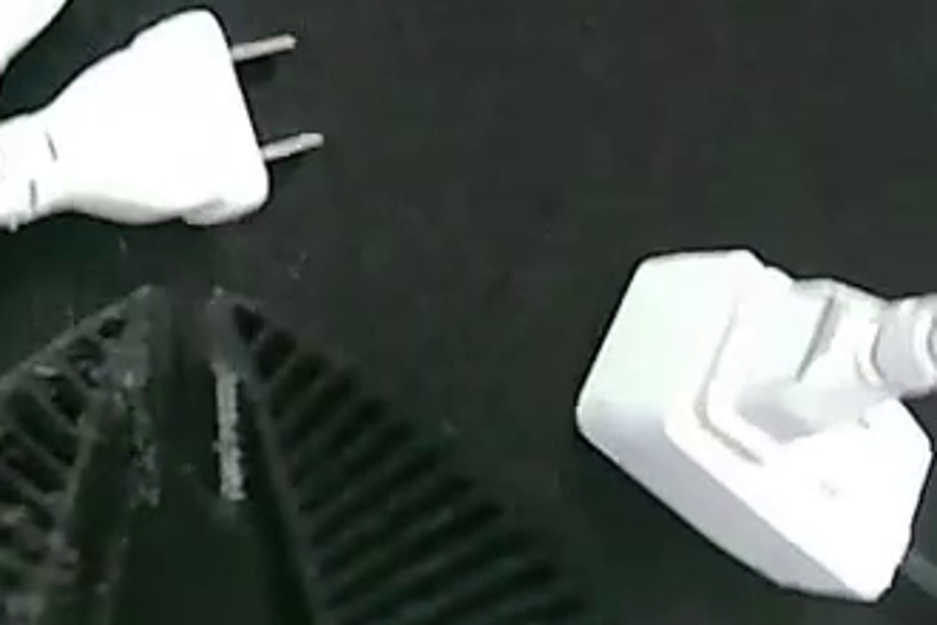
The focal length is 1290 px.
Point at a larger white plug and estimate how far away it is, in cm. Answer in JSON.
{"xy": [745, 390], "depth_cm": 15.7}
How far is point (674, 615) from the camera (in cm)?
18.0
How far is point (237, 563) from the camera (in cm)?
15.3
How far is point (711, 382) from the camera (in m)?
0.160
